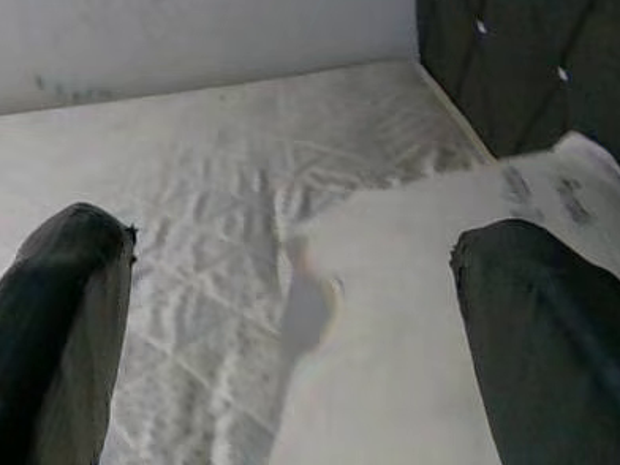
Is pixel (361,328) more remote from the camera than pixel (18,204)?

No

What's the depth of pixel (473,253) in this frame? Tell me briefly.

Approximately 4.1 inches.

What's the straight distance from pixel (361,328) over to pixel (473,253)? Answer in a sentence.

It comes to 13.3 inches.

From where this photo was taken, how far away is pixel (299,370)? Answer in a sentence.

It's about 17.4 inches away.

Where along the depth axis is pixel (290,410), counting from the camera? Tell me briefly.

Roughly 16.8 inches.

